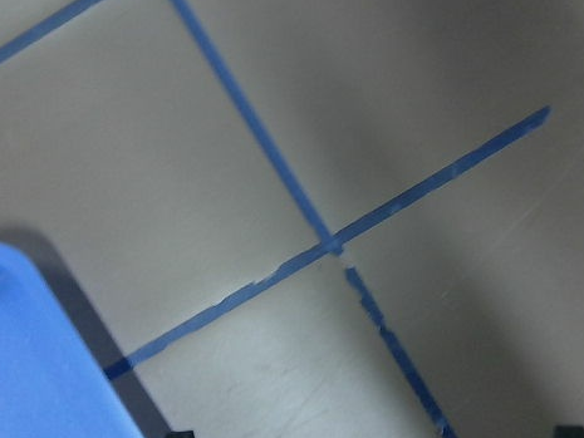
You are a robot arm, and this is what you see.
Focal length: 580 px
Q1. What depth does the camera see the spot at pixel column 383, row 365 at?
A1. 0.420 m from the camera.

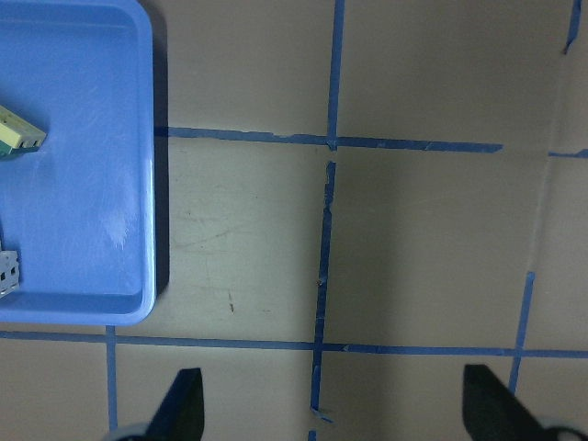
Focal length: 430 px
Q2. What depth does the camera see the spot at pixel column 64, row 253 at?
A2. 0.466 m from the camera.

